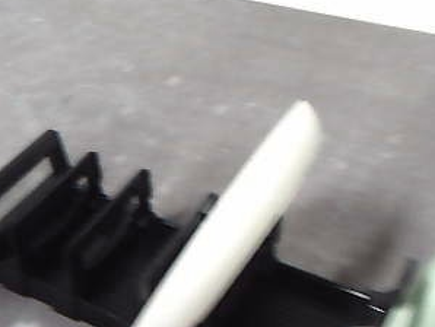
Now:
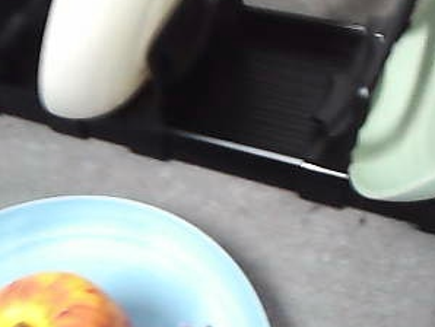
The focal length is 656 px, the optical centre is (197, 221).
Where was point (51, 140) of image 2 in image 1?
out of view
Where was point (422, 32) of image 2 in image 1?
[409, 312]
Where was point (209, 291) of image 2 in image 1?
out of view
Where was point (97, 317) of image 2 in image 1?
out of view
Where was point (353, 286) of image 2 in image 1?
out of view
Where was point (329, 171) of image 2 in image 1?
out of view
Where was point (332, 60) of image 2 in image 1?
[339, 314]
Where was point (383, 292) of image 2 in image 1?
out of view
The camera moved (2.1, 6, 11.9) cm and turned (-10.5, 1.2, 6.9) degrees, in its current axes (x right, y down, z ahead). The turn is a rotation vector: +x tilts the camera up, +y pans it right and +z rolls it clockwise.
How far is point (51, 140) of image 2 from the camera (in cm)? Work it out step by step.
In image 1: out of view, so can't triangulate
Depth by eye ≈ 38.8 cm
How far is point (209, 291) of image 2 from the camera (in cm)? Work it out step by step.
In image 1: out of view, so can't triangulate
Depth by eye ≈ 30.6 cm
